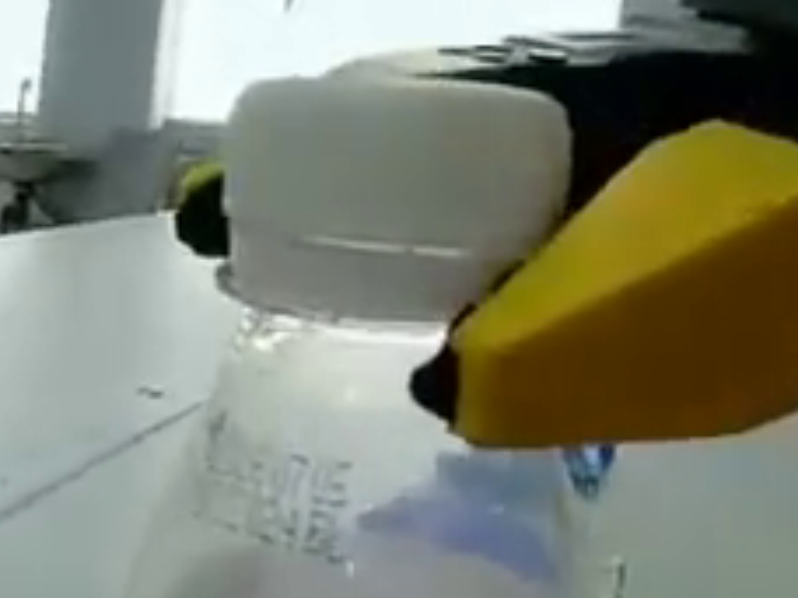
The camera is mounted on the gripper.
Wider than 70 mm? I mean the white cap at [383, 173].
no
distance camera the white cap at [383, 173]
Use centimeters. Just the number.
6
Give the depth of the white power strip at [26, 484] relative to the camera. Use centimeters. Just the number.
37
